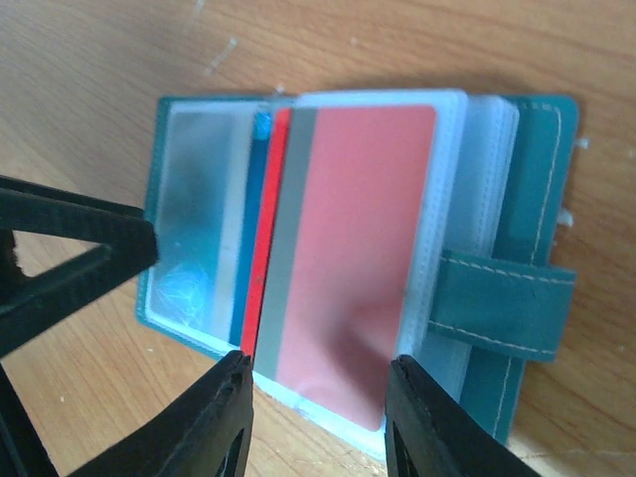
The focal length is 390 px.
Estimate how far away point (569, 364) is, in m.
0.094
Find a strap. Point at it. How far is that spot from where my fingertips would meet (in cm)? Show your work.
Where the fingertips would meet: pixel (323, 369), depth ≈ 9.6 cm
Strap: pixel (504, 307), depth ≈ 9.1 cm
Ahead = object depth - fingertip depth = 9.1 - 9.6 = -0.5 cm
Right of the fingertips ≈ 4.2 cm
Down from the fingertips ≈ -1.6 cm
Total distance = √(ahead² + right² + down²) = √((-0.5)² + 4.2² + (-1.6)²) = 4.5 cm
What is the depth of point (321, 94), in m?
0.117
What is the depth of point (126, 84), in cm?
20.2
